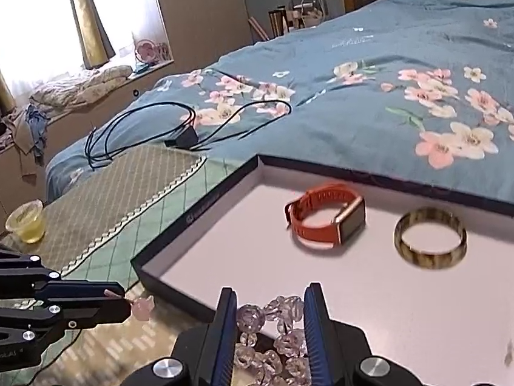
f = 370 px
Width-wise, the orange watch comes in at 6.6 centimetres.
The camera is separated from the orange watch by 30.6 centimetres.
